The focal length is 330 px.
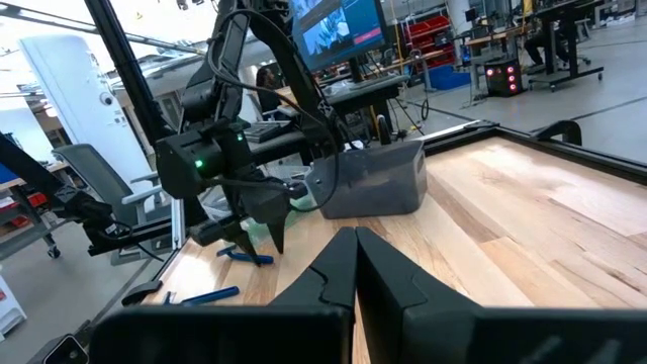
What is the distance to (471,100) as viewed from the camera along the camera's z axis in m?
4.244

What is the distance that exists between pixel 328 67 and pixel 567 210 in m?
1.052

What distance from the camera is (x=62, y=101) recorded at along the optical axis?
3149mm

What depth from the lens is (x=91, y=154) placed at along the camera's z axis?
6.236 feet

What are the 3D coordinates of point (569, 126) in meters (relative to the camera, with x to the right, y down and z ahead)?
(0.446, -0.103, 0.589)

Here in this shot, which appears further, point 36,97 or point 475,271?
point 36,97

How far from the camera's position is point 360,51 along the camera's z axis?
1082mm

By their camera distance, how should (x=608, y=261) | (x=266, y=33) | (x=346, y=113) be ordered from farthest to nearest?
(x=346, y=113) → (x=266, y=33) → (x=608, y=261)

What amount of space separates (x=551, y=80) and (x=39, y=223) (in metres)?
5.743

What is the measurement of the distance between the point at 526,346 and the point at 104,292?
2.935 meters

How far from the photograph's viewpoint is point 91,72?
3.293 metres

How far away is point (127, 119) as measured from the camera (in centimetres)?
355.2

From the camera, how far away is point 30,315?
7.696ft

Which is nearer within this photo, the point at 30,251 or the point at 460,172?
the point at 460,172

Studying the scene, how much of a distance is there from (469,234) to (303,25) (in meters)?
1.166

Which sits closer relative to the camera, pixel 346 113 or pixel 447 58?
pixel 346 113

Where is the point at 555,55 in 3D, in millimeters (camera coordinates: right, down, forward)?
(2628, -1458, 3686)

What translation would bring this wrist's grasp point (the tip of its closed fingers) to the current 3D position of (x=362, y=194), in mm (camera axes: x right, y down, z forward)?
(53, 0, 435)

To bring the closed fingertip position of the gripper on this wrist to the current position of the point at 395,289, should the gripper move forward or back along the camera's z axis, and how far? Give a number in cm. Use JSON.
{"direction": "back", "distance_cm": 4.5}

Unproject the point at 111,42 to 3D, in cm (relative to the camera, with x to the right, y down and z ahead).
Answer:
(-41.2, -27.2, 62.9)

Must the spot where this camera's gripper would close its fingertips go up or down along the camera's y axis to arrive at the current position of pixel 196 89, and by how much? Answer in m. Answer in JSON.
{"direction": "up", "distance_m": 0.142}

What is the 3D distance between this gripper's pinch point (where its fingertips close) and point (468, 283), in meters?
0.285

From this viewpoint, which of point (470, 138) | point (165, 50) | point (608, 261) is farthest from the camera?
point (165, 50)

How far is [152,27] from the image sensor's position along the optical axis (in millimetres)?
4439

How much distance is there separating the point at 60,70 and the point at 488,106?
4.514 m

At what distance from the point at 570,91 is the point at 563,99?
0.304 metres

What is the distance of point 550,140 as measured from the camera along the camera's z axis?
0.590 meters
